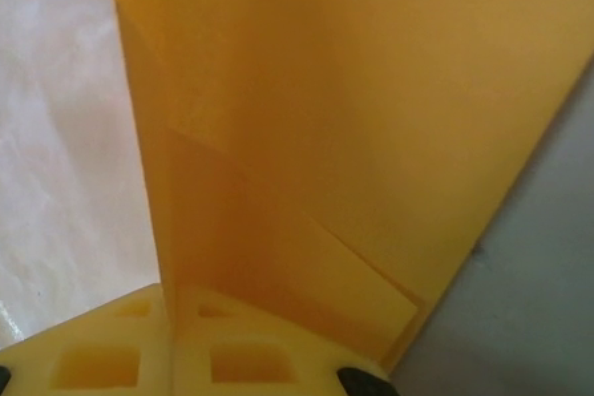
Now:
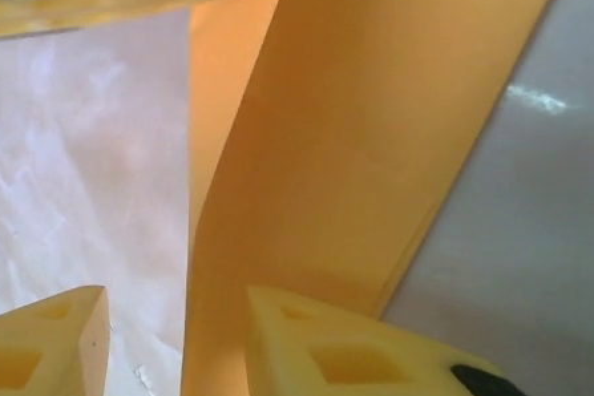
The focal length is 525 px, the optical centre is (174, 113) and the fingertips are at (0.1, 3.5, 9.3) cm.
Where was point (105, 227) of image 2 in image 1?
[93, 210]
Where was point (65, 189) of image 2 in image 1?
[50, 164]
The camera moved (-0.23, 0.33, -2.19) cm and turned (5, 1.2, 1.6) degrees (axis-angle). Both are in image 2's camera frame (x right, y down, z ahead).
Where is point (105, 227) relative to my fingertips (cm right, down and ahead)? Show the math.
In image 1: (93, 210)
Lens distortion: small
With the camera's turn undone = (93, 210) rotated by (-5, -1.2, -1.6) degrees = (83, 261)
Shift in y = 261 - 227 = 34 px
Pixels from centre = 261 - 113 = 148 px
Depth = (focal length * move down - pixels from centre * move ahead) / shift = (525 * 0.33 - 148 * (-2.19)) / 34 = (173.25 - (-324.12)) / 34 = 497.37 / 34 = 14.6 cm
Right of the camera = (x - centre x) * depth / focal length = (105 - 174) * 14.6 / 525 = -1.9 cm
Down from the camera = (y - centre y) * depth / focal length = (227 - 113) * 14.6 / 525 = 3.2 cm
Offset = (right, down, depth) - fingertips = (-1.9, 3.2, 14.6) - (0.1, 3.5, 9.3) = (-2.0, -0.3, 5.3) cm
Between the fingers? no
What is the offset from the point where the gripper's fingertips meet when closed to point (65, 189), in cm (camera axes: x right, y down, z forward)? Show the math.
In image 1: (50, 164)
Lens distortion: small
With the camera's turn undone = (50, 164) rotated by (-5, -1.2, -1.6) degrees = (39, 215)
Shift in x = 39 - 65 = -26 px
Pixels from centre = 39 - 174 = -135 px
Depth = (focal length * move right - pixels from centre * move ahead) / shift = (525 * (-0.23) - (-135) * (-2.19)) / (-26) = (-120.75 - 295.65) / (-26) = -416.4 / (-26) = 16.0 cm
Right of the camera = (x - centre x) * depth / focal length = (65 - 174) * 16.0 / 525 = -3.3 cm
Down from the camera = (y - centre y) * depth / focal length = (189 - 113) * 16.0 / 525 = 2.3 cm
Offset = (right, down, depth) - fingertips = (-3.3, 2.3, 16.0) - (0.1, 3.5, 9.3) = (-3.4, -1.2, 6.7) cm
Between the fingers? no
